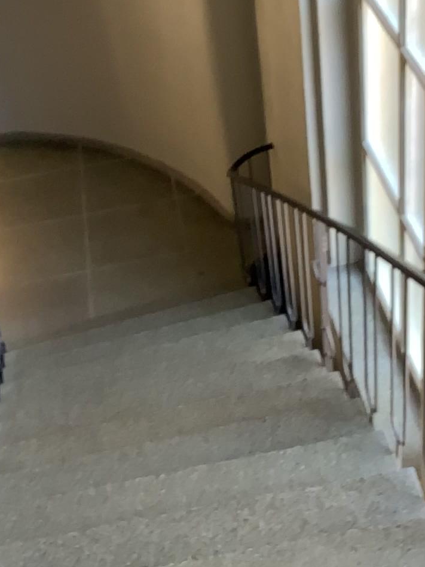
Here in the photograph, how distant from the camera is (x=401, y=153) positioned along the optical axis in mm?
4057

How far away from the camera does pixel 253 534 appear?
3.17 m

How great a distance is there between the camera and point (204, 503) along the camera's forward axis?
11.3 feet

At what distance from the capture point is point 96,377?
5.04 metres

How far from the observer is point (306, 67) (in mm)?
4692

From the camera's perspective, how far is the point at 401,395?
137 inches

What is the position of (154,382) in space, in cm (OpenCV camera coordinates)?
(-29, 49, 483)

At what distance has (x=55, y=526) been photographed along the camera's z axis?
3.48 meters

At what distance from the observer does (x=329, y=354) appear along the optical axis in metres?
4.61

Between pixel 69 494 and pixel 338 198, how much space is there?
202 centimetres

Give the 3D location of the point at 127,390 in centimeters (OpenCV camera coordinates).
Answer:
(-41, 52, 477)

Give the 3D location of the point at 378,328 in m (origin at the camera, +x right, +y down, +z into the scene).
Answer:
(0.59, 0.16, 3.42)

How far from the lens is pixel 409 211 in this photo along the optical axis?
4.07 metres
